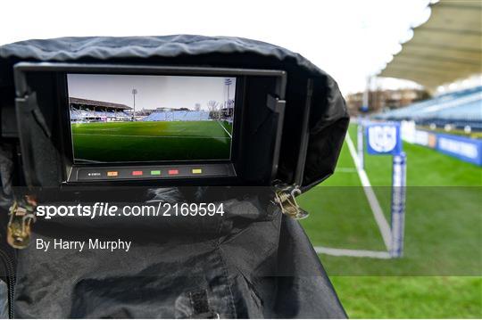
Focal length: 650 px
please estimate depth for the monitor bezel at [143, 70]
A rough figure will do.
About 52 centimeters.
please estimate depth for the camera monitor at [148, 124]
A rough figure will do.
About 60 centimeters.
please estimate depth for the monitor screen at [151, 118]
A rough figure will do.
About 60 centimeters.
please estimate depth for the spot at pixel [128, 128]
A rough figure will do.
About 60 centimeters.
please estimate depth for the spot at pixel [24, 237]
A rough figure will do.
About 58 centimeters.
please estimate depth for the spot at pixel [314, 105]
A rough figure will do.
About 60 centimeters.
